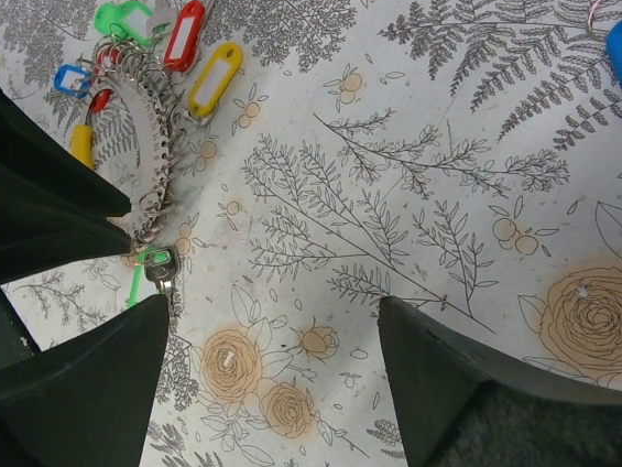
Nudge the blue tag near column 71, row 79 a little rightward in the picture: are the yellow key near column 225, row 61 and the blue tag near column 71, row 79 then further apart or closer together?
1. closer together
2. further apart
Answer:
1.
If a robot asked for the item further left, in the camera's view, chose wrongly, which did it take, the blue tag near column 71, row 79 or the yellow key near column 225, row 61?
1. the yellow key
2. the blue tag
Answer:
1.
